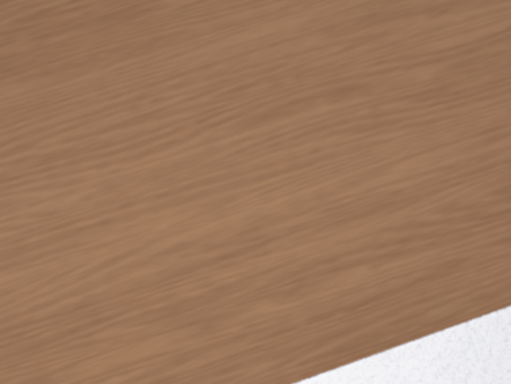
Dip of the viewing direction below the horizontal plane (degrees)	69 degrees
